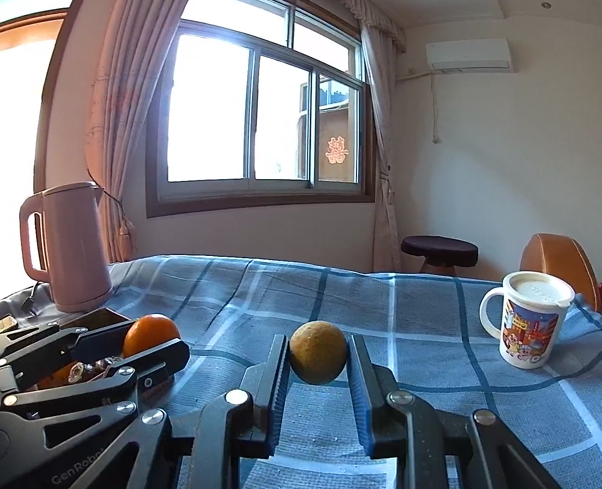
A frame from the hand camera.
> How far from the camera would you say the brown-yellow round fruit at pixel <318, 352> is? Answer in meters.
0.10
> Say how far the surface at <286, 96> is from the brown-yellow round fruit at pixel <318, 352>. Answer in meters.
1.93
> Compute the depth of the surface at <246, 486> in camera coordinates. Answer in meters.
0.13
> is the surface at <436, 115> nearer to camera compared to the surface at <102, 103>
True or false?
False
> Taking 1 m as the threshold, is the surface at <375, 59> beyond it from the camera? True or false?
True
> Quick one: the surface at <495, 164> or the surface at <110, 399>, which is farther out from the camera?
surface at <495, 164>
